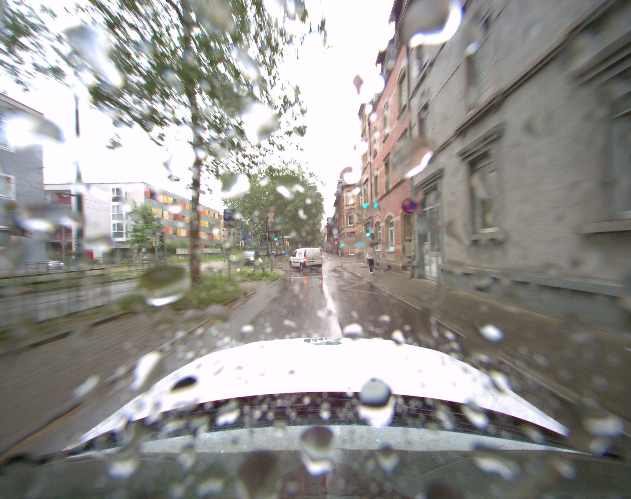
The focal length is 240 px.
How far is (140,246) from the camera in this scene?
3505 centimetres

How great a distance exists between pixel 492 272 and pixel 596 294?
2113 millimetres

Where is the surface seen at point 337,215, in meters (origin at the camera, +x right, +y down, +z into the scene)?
(3.78, -7.07, 52.22)

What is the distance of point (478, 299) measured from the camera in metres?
5.94

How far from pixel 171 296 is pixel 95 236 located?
1756 inches

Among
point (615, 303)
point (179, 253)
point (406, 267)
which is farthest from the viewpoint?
point (179, 253)

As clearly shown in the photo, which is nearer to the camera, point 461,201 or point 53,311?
point 53,311

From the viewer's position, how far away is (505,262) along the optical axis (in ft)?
17.9

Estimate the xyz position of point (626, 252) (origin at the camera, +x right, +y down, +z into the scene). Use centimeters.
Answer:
(433, 5, 333)

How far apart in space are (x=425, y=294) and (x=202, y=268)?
6.99 metres

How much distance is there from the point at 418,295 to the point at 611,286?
12.9 ft

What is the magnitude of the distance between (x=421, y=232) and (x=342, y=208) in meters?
30.0

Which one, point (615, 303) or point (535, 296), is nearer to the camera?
point (615, 303)

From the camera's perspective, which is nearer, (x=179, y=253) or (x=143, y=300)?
(x=143, y=300)

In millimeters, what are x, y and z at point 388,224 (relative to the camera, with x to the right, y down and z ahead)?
(4442, -1521, 15221)

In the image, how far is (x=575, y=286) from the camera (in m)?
3.88

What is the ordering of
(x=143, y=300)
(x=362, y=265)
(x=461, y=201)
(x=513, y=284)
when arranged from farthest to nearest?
(x=362, y=265), (x=461, y=201), (x=143, y=300), (x=513, y=284)

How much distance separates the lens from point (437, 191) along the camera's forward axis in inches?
331

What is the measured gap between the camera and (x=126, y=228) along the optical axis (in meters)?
37.1

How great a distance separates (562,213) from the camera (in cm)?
415

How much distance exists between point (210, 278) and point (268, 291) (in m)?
2.14

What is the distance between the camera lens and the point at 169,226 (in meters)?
43.8

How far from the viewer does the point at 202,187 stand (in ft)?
24.8
